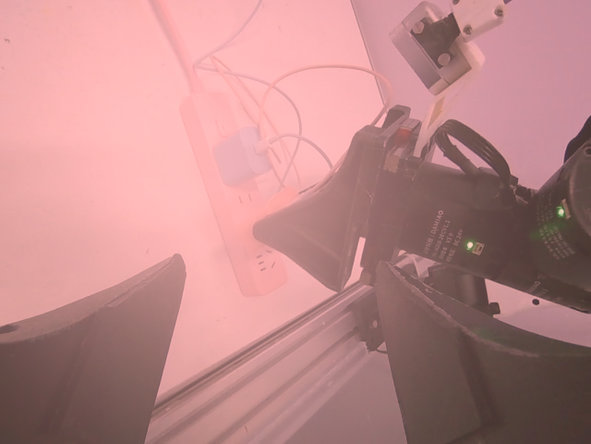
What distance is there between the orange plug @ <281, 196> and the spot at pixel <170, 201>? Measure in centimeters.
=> About 11.2 cm, straight-line.
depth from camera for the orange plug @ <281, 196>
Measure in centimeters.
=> Close to 27.2 cm.
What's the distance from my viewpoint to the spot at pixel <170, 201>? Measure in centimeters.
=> Approximately 32.1 cm.
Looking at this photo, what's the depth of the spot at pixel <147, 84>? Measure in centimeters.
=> About 33.0 cm.
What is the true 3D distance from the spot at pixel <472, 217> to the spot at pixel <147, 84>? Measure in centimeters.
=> Best guess: 29.6 cm.
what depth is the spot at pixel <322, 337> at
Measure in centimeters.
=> Looks like 42.7 cm.
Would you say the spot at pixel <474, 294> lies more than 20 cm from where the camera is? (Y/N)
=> Y
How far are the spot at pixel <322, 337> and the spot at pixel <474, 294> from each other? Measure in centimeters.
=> About 19.0 cm.
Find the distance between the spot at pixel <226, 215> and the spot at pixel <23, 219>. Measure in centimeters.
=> Straight line: 15.4 cm.
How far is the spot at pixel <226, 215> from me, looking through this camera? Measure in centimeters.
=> About 33.8 cm.
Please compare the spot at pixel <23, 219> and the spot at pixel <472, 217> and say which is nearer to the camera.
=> The spot at pixel <472, 217> sits closer.
